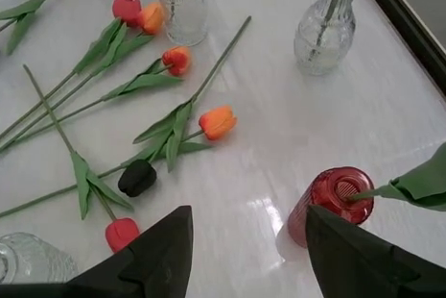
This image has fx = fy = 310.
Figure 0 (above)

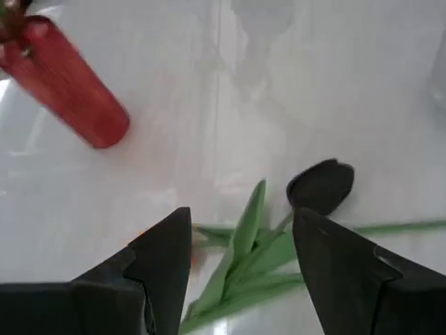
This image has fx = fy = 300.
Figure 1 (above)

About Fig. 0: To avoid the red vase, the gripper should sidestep left.
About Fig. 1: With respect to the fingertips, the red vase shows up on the left side of the frame.
